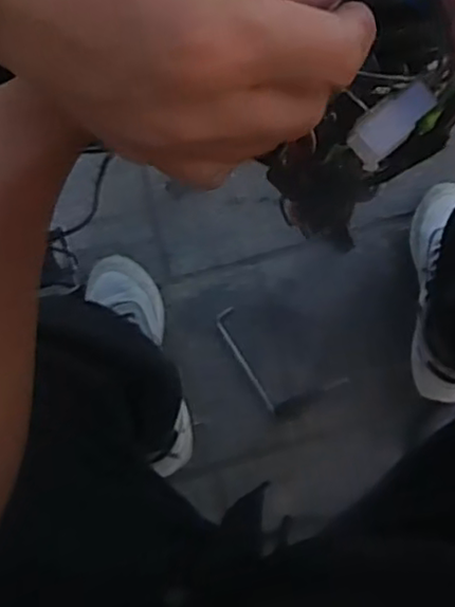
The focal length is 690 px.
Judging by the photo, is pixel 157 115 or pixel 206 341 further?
pixel 206 341

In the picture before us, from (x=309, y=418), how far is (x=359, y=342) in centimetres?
11.6

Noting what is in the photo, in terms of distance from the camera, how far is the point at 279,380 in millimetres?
928

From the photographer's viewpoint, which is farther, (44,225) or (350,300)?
(350,300)

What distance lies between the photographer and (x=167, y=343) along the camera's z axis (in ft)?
3.04

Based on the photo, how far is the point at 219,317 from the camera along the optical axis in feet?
3.01

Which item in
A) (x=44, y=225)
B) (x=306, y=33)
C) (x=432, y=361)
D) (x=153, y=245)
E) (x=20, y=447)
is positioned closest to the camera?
(x=306, y=33)

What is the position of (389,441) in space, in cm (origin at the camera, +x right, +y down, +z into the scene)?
(20.8, 16.8, 91.2)

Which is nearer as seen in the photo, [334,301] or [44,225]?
[44,225]

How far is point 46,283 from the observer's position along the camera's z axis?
2.746ft

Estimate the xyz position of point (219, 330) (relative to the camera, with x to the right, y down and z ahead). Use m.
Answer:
(-0.008, 0.030, 0.919)

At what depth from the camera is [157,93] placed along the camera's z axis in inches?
6.79

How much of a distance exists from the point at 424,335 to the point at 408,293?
0.269ft

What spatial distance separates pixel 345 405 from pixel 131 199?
384mm

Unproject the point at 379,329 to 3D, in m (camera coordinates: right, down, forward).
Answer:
(0.198, 0.031, 0.903)

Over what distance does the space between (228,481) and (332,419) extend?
15.2 centimetres

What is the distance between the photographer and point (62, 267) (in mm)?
846

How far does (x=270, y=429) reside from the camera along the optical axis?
93.1 cm

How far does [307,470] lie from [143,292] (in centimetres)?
30.7

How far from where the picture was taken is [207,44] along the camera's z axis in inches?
6.38

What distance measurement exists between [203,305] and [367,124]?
27.39 inches

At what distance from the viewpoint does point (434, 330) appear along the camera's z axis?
795mm

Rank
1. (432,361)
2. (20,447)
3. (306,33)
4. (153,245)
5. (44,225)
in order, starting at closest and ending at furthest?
(306,33) < (44,225) < (20,447) < (432,361) < (153,245)
